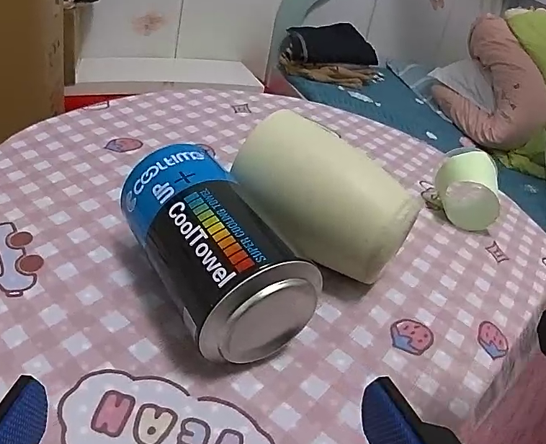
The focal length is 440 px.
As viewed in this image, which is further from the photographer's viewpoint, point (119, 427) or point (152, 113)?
point (152, 113)

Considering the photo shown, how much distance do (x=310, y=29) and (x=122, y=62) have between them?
2.291 ft

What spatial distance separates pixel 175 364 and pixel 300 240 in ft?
0.341

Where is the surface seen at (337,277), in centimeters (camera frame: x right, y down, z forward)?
(4.2, 3.5, 28.1)

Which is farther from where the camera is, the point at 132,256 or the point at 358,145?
the point at 358,145

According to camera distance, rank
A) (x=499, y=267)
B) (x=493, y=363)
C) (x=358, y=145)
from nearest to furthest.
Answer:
(x=493, y=363) < (x=499, y=267) < (x=358, y=145)

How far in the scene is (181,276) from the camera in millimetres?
192

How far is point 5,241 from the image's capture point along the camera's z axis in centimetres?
24.1

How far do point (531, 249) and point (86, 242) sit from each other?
1.275ft

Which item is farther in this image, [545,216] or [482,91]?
[482,91]

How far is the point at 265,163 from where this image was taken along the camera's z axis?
0.846 ft

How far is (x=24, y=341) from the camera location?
189 mm

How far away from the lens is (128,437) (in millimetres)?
164

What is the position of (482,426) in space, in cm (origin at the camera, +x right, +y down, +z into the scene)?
(9.4, 8.4, 16.1)

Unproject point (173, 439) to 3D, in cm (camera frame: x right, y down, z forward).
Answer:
(-4.1, 9.3, 17.0)

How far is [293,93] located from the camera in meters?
1.520

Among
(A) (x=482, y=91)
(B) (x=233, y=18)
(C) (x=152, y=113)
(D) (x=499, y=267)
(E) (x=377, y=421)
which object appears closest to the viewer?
(E) (x=377, y=421)

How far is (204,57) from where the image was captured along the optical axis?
5.426 feet

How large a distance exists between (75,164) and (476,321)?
322mm

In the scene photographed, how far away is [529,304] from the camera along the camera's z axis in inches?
12.03

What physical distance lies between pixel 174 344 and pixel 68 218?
0.124 meters

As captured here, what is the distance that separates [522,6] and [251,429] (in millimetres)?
2273

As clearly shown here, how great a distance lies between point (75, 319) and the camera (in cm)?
20.8
